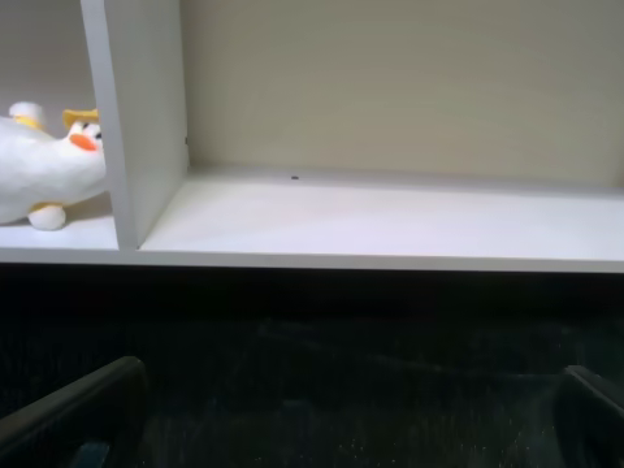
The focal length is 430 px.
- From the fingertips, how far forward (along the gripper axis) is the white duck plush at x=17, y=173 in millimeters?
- ~195 mm
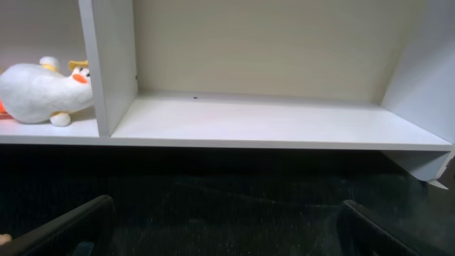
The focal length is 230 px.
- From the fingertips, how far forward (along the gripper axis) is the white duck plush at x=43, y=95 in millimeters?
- ~195 mm
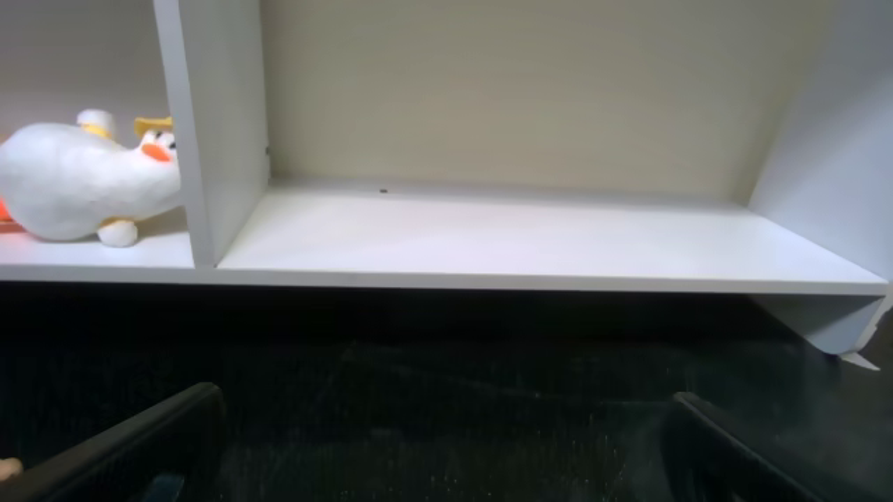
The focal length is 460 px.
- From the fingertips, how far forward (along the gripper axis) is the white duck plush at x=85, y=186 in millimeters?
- ~195 mm
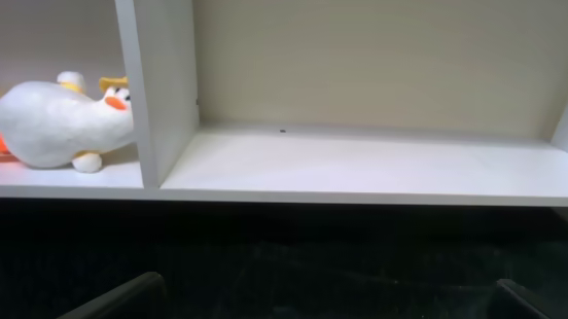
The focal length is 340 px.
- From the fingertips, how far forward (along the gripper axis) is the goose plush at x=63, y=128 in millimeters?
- ~195 mm
